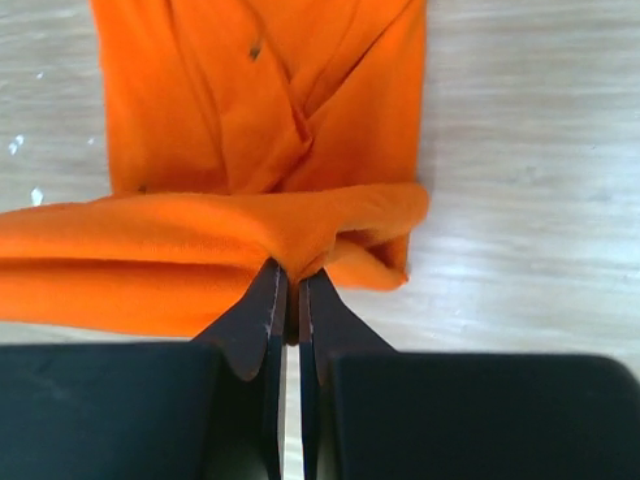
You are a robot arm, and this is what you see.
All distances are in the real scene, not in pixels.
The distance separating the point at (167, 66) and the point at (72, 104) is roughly 8.6 centimeters.
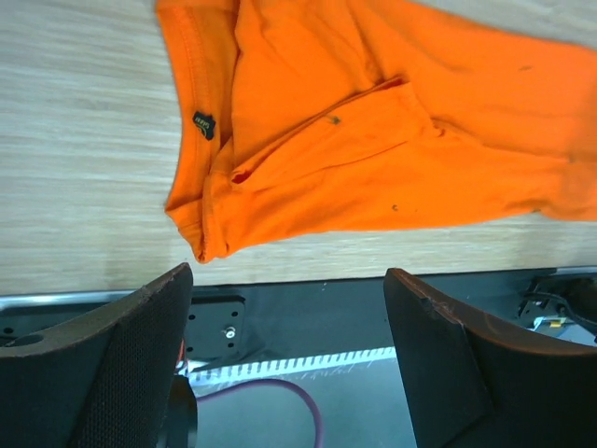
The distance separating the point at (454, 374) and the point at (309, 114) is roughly 23.8 centimeters.
